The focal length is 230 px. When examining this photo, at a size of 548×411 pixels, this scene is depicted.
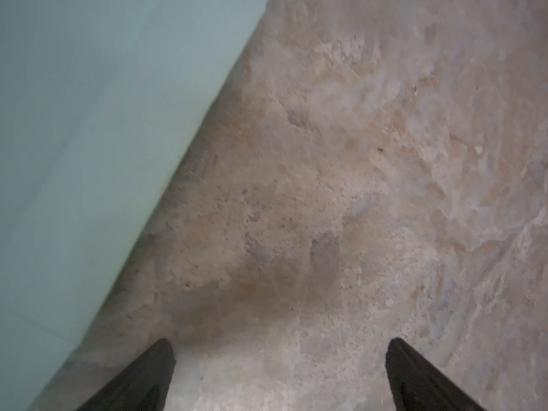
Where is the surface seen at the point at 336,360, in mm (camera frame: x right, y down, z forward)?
(34, 80, 121)

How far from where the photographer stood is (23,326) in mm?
83

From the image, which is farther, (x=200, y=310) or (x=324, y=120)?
(x=324, y=120)

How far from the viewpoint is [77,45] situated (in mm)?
93

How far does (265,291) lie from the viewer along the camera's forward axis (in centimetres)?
11.1

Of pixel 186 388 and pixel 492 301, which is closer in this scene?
pixel 186 388

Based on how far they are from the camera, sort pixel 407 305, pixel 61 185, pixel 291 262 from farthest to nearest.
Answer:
pixel 407 305 → pixel 291 262 → pixel 61 185

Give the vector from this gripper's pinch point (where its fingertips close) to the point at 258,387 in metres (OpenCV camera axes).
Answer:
(-0.009, 0.027, 0.016)

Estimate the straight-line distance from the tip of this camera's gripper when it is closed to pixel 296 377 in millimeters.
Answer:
37

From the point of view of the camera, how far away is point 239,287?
107mm

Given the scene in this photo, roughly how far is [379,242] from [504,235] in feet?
0.39

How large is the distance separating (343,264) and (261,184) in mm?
61

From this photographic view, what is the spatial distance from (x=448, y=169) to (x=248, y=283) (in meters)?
0.15

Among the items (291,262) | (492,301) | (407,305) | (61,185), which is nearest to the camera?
(61,185)

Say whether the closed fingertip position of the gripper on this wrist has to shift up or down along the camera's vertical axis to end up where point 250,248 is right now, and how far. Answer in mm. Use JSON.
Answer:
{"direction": "up", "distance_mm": 36}

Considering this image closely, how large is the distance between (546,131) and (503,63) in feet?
0.23

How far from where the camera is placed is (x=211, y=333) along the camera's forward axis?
0.10 metres

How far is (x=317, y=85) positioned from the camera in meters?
0.12

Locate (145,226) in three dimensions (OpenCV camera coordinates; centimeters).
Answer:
(-5.3, 0.9, 9.7)

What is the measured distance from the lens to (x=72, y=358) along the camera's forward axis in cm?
8.6

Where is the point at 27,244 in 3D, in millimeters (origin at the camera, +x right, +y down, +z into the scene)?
(-89, 13, 84)

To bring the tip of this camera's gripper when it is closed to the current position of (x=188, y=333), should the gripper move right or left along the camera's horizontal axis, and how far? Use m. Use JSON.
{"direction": "left", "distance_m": 0.039}

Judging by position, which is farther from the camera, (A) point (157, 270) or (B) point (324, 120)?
(B) point (324, 120)

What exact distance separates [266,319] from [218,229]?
0.05m

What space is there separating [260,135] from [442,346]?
0.17 meters

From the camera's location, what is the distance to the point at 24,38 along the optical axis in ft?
0.29

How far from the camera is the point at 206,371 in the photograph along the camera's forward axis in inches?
3.96
